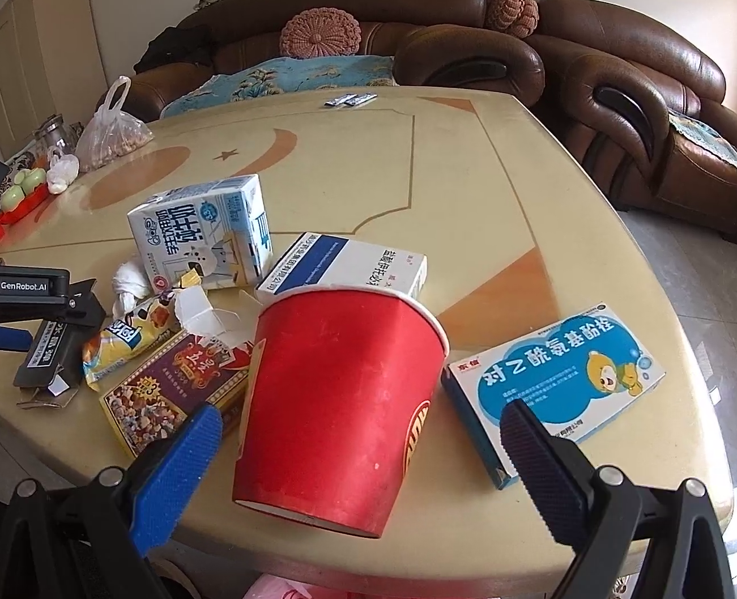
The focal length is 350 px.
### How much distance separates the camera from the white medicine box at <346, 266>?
202 mm

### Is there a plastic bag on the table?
Yes, there is a tied plastic bag near the far left side of the table.

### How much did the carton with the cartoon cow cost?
Can't tell from the photo.

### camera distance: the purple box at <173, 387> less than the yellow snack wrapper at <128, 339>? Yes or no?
Yes

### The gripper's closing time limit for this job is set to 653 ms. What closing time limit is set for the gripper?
653 ms

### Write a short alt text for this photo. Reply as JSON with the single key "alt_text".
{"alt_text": "A robot gripper over a cream-colored table with a container, several boxes and a snack wrapper, with brown sofas behind."}

